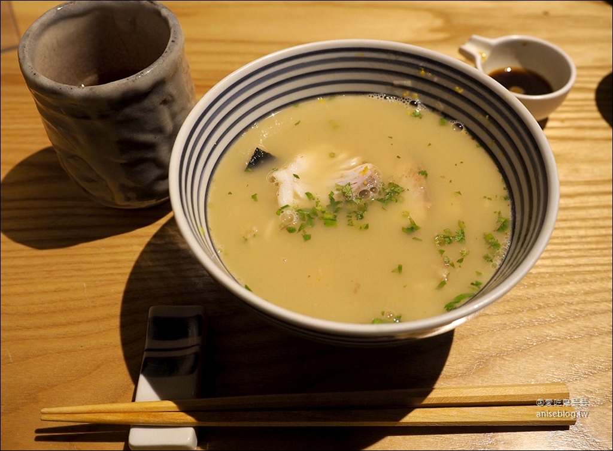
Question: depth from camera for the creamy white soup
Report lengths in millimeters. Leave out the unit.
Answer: 313

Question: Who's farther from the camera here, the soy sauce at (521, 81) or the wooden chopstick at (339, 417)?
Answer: soy sauce

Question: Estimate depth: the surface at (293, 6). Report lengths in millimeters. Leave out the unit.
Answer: 450

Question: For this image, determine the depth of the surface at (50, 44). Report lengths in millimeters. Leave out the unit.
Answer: 324

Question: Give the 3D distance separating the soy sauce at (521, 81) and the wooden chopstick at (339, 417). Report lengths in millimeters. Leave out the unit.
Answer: 230

